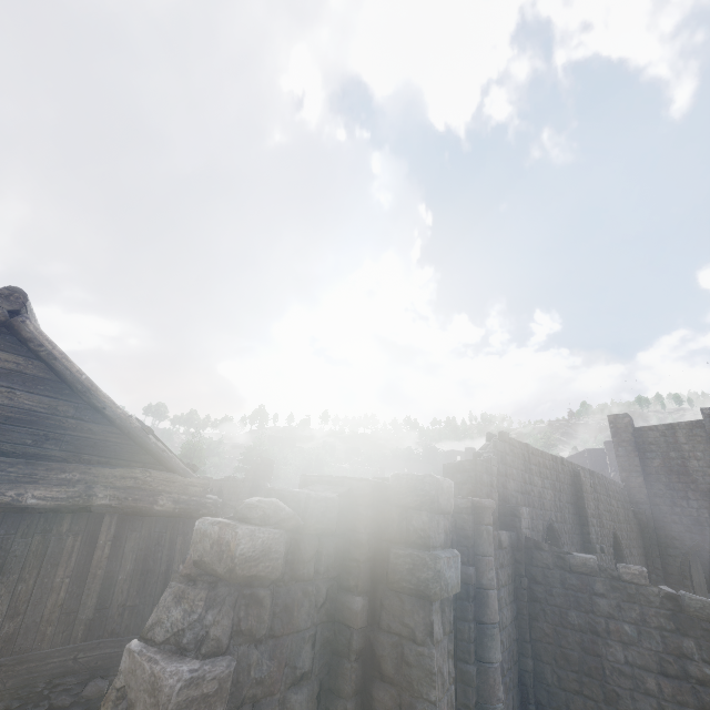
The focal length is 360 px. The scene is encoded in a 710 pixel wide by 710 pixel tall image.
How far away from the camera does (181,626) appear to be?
10.3ft

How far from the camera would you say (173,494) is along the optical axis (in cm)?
769

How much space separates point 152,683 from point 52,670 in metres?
5.19

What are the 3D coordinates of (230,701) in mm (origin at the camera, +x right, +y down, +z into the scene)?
(-1093, 3036, 3109)

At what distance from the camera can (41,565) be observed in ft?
19.8

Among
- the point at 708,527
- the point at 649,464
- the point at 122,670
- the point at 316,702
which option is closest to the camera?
the point at 122,670

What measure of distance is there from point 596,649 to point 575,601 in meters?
1.08

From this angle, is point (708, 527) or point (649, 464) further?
point (649, 464)

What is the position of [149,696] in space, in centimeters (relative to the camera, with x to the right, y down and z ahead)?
(-158, 262, 272)

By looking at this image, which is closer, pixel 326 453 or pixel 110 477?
pixel 110 477

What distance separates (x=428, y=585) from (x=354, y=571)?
0.93 meters

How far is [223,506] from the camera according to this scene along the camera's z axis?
13023 millimetres

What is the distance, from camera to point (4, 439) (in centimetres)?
623

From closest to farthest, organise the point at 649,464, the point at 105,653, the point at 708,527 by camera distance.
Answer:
the point at 105,653
the point at 708,527
the point at 649,464

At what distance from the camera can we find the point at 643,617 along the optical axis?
9.36m

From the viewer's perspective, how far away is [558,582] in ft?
34.8

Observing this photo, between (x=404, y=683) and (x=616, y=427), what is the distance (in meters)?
28.1

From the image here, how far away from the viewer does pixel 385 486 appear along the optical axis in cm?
503

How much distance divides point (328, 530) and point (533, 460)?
13.1 meters

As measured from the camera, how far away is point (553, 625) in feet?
33.8

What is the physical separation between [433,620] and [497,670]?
189 inches

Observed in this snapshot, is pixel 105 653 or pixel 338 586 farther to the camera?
pixel 105 653

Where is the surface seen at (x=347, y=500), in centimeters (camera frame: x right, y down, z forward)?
(-10, 201, 489)
